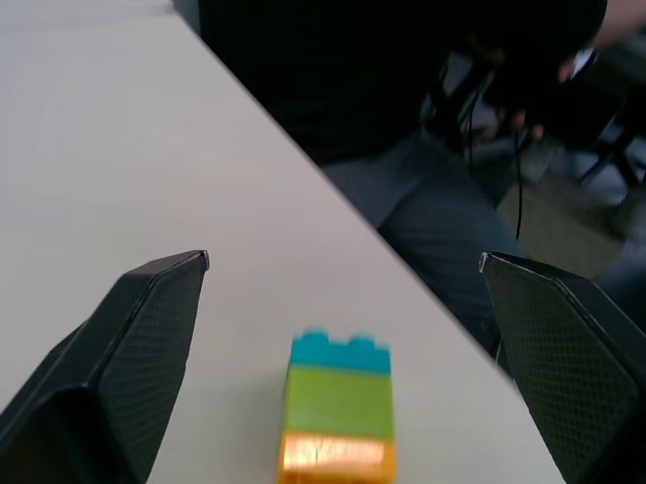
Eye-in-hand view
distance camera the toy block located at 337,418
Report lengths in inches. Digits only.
4.4
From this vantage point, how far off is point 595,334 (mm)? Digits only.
63
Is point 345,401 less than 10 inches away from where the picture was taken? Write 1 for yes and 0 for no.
1
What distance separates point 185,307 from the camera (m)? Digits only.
0.089
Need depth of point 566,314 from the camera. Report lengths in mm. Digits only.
70
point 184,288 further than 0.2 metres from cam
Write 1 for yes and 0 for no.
0
